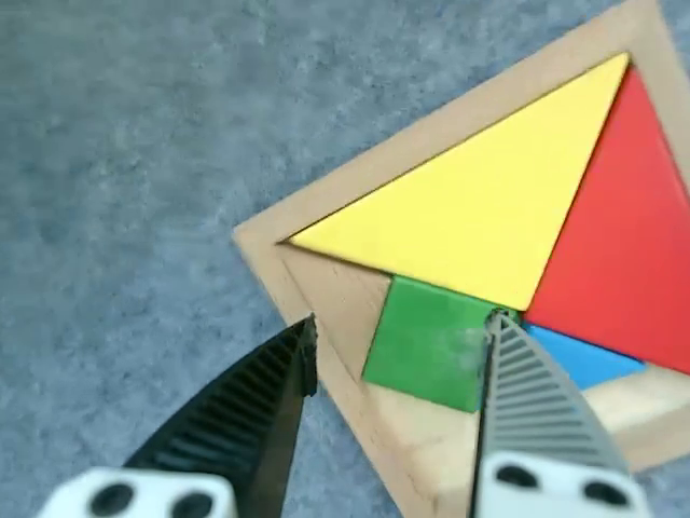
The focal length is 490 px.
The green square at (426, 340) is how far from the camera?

Approximately 0.139 m.

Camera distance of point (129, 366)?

0.163 m from the camera.

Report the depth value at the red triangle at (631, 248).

I'd estimate 0.126 m.

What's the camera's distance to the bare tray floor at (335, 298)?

About 0.140 m.

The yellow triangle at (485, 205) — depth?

About 0.127 m.

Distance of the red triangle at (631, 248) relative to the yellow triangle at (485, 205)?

Looks like 0.039 m.

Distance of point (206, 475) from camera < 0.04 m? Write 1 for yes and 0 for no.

0

